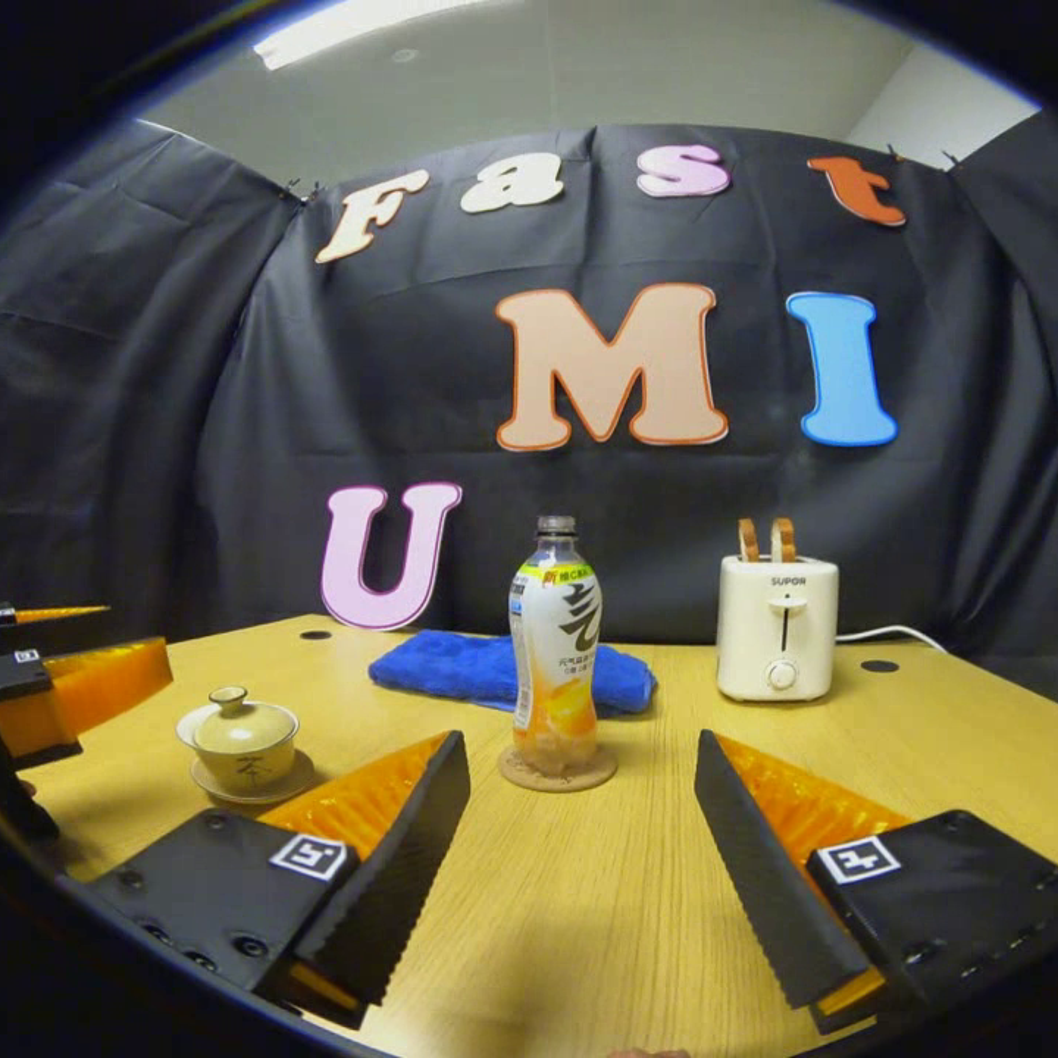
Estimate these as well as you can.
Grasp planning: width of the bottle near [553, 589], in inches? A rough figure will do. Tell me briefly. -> The estimated width of the bottle near [553, 589] is 2 in.
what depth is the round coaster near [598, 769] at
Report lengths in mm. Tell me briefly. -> In camera coordinates, the round coaster near [598, 769] has a depth of 316 mm.
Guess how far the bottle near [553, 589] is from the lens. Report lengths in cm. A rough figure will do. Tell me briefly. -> The bottle near [553, 589] lies at roughly 29 cm from the camera.
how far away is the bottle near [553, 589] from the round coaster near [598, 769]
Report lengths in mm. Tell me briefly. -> The round coaster near [598, 769] and the bottle near [553, 589] are 164 mm apart.
